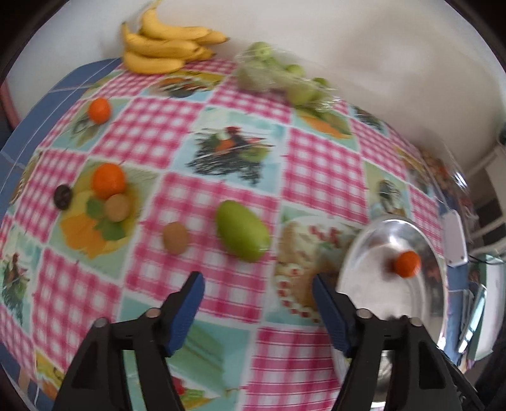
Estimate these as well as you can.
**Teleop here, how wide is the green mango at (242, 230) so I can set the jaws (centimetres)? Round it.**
4 centimetres

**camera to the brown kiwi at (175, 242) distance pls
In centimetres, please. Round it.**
14 centimetres

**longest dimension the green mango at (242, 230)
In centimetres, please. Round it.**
5 centimetres

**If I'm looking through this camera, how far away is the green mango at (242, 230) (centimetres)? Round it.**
15 centimetres

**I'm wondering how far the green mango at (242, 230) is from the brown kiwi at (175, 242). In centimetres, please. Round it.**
5 centimetres

